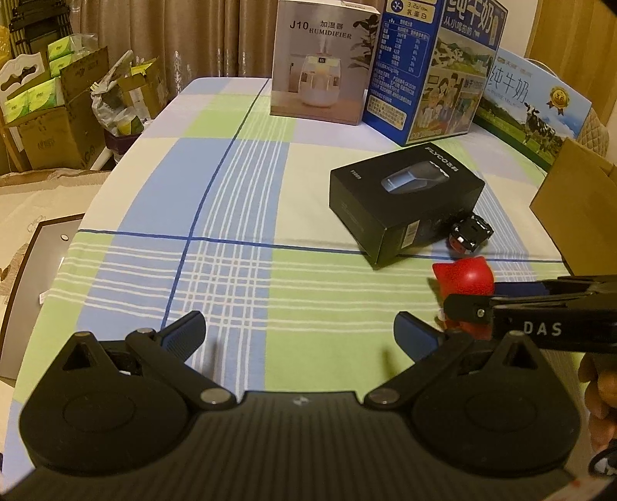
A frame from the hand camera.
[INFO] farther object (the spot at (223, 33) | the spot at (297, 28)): spot at (223, 33)
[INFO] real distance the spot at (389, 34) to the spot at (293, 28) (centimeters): 13
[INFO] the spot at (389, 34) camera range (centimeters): 30
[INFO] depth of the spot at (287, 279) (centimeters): 22
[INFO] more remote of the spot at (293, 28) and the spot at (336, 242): spot at (293, 28)
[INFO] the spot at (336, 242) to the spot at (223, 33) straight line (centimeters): 134
